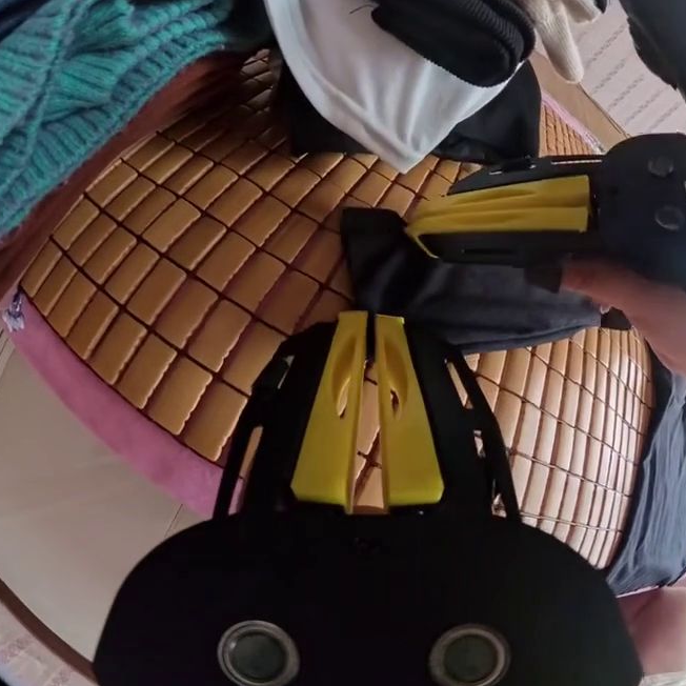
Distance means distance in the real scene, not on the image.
[request] How far apart, point to point, are the point at (229,112) and the point at (335,202)?
[reply] 144 millimeters.
[request] Depth ordering question: the point at (214,321) in front of the point at (335,202) relative to the camera?
[reply] Yes.
[request] distance from camera to the point at (372,161)?
[reply] 232 millimeters.
